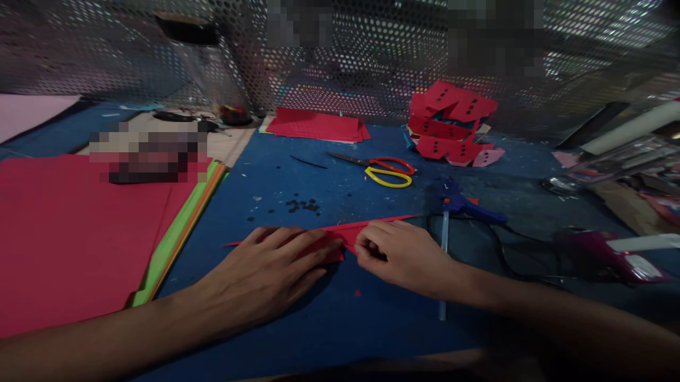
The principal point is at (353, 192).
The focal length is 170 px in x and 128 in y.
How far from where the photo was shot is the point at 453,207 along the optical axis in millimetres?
288

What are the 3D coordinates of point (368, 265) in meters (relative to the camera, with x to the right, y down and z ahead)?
(0.018, 0.113, 0.194)

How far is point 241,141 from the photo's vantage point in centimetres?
36.3

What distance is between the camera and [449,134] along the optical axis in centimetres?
38.3

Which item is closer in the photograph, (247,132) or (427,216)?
(427,216)

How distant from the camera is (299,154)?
1.158 feet

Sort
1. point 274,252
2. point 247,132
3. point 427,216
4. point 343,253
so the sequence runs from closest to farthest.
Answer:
1. point 274,252
2. point 343,253
3. point 427,216
4. point 247,132

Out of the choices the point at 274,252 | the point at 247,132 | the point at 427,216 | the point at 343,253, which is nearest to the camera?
the point at 274,252

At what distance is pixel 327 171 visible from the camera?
1.096ft

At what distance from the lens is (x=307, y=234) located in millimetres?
193

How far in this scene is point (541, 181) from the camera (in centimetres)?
42.1

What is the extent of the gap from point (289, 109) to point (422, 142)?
357mm

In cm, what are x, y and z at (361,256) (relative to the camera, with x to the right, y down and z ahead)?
(1.1, 10.4, 20.1)

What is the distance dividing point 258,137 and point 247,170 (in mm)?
137

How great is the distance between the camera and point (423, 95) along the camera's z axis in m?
0.360

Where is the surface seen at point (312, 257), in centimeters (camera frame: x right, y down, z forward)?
(-4.6, 9.9, 18.8)

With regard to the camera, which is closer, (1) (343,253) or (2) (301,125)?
(1) (343,253)

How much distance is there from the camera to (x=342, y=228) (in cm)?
25.2

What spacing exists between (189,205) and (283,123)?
31.0 cm

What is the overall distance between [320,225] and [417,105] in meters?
0.400

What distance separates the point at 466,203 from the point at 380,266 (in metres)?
0.221

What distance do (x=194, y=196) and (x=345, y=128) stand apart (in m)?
0.367

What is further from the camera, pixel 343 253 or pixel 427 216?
pixel 427 216
